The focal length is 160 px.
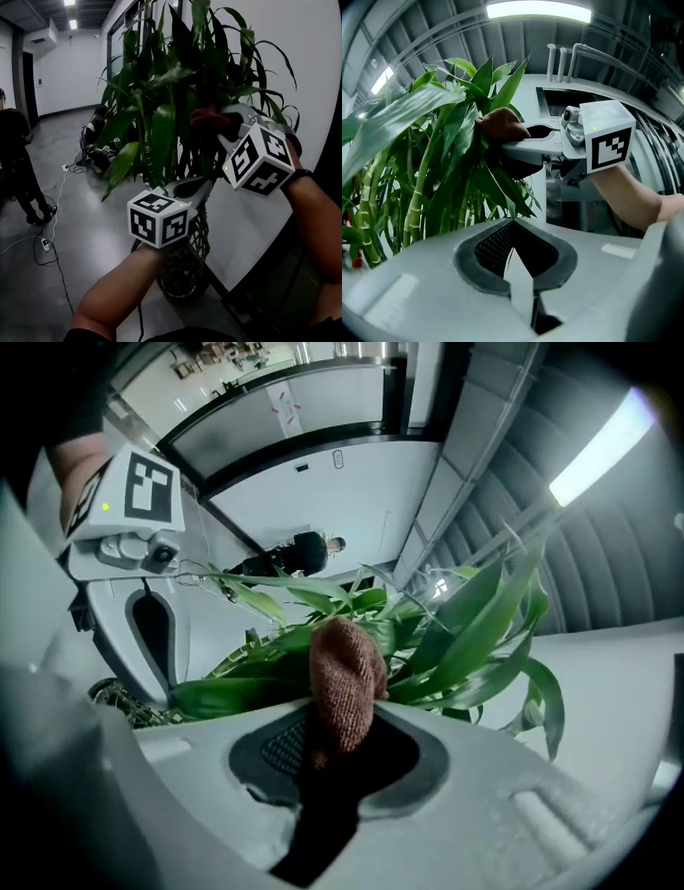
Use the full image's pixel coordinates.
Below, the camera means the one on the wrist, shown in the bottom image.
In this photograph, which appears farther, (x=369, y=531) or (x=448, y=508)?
(x=369, y=531)

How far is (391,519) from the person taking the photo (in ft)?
9.262

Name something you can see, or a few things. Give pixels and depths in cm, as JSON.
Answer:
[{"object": "brown cloth", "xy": [344, 674], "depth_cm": 8.2}]

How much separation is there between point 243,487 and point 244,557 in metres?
1.163

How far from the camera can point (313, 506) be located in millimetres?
2183

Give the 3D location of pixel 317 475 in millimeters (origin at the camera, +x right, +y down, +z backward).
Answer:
(-356, -1830, -1679)

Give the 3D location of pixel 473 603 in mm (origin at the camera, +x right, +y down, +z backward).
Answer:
(137, -15, -145)

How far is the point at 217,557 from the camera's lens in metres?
1.790

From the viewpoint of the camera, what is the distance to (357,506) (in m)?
2.387

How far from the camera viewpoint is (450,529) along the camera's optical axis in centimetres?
212.9

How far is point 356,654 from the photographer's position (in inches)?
3.34

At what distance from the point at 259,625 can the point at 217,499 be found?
6.684ft

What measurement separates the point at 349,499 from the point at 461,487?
1607 mm

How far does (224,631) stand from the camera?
1858mm

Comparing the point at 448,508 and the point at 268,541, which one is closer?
the point at 448,508

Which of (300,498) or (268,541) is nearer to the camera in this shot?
(300,498)

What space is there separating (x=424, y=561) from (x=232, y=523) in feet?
11.888

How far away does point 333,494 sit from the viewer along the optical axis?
2.056 m
